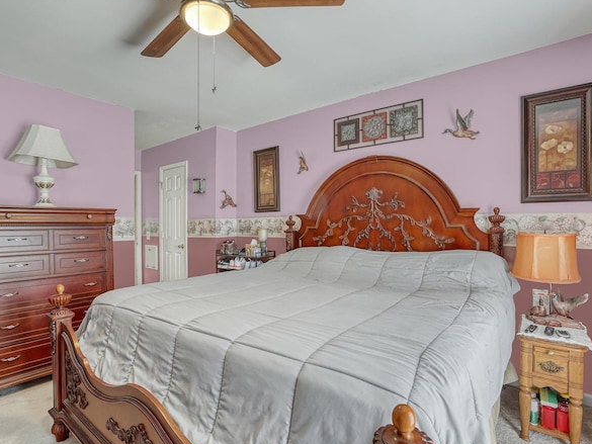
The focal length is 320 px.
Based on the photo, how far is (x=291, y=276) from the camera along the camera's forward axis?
2.68 m

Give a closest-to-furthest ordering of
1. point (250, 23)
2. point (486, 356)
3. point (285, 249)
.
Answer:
point (486, 356) → point (250, 23) → point (285, 249)

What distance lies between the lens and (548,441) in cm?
178

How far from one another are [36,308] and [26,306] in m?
0.07

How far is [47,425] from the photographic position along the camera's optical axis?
6.59 feet

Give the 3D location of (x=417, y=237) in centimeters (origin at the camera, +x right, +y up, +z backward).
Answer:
(106, -13, -281)

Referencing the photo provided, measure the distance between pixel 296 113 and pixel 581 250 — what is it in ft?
9.50

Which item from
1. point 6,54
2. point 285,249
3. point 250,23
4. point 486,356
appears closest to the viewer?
point 486,356

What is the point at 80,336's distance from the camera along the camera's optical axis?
6.08 ft

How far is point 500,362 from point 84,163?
3.85 m

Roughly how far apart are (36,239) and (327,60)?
2669 millimetres

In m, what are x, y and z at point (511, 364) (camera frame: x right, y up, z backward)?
(1.52, -1.00, -2.24)

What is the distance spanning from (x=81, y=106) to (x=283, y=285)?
9.28 feet

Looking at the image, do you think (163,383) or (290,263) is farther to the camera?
(290,263)

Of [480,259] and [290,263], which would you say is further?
[290,263]

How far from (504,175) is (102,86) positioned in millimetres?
3582

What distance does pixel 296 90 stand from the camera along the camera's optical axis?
125 inches

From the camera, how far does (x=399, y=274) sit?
2310mm

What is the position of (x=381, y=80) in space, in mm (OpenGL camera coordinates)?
(768, 1276, -2943)

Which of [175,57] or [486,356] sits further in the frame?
[175,57]

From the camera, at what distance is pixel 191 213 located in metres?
4.56

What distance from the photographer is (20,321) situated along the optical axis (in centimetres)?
243

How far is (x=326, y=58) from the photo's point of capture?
256cm
